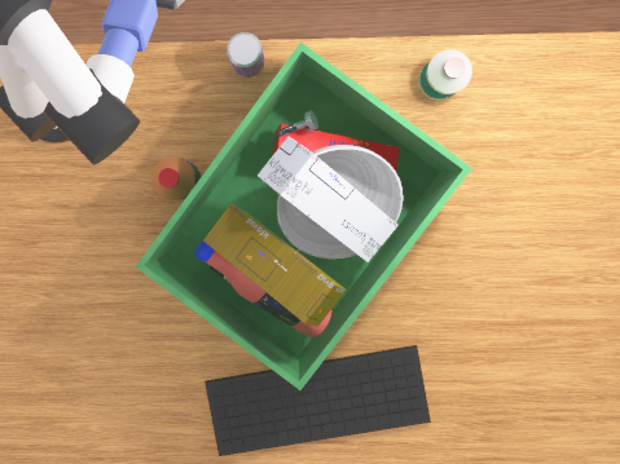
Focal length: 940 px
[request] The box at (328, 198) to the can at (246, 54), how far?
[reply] 0.28 m
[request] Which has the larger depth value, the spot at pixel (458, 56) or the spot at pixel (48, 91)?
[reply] The spot at pixel (458, 56)
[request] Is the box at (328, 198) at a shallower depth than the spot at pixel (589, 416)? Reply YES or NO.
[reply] YES
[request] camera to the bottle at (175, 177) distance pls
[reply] 1.40 m
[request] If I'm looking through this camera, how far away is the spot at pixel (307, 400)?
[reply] 1.57 m
